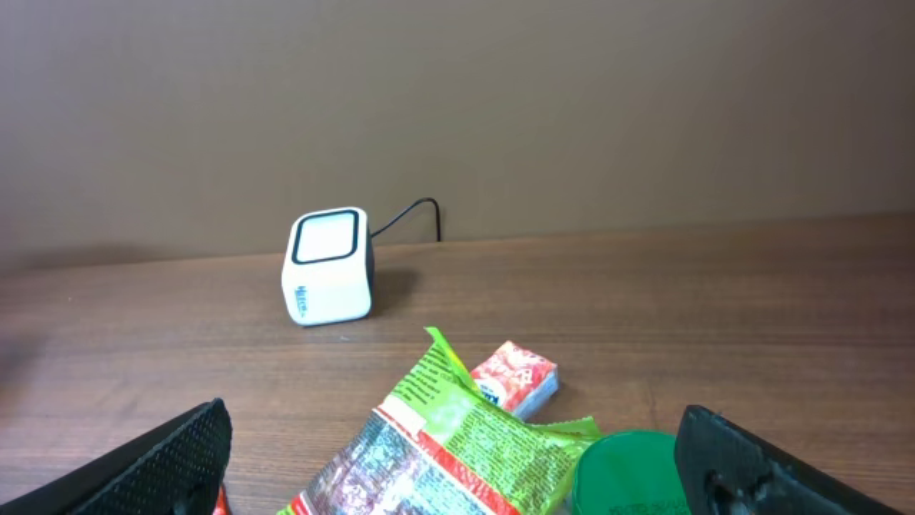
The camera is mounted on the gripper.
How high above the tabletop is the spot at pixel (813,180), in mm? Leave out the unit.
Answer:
49
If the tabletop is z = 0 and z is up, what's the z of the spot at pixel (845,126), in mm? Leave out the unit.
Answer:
110
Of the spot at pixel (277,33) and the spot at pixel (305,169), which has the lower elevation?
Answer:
spot at pixel (305,169)
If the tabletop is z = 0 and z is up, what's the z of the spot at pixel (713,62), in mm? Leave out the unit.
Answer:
195
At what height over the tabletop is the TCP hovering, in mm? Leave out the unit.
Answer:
189
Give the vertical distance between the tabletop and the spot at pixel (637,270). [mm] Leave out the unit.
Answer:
0
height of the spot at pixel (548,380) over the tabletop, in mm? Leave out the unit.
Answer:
22
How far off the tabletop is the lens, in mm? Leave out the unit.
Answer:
261
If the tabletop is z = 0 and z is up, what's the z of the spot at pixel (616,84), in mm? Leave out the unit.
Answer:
184
